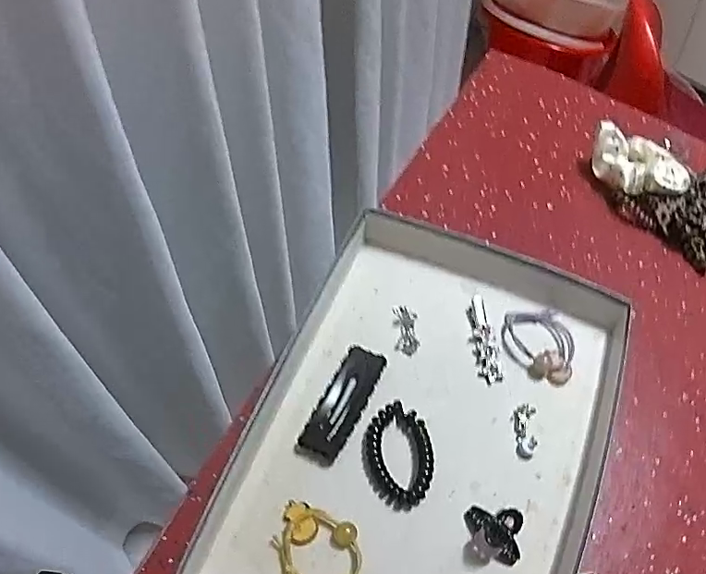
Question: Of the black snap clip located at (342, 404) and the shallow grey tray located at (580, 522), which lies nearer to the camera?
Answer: the shallow grey tray

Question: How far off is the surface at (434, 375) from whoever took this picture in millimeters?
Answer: 375 millimeters

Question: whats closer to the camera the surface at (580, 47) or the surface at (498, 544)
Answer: the surface at (498, 544)

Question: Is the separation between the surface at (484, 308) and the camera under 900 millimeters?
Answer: yes

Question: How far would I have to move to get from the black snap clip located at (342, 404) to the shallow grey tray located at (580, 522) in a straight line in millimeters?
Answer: 167 millimeters

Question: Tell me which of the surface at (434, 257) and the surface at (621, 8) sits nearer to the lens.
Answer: the surface at (434, 257)

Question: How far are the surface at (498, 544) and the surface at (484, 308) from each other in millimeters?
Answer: 174 millimeters

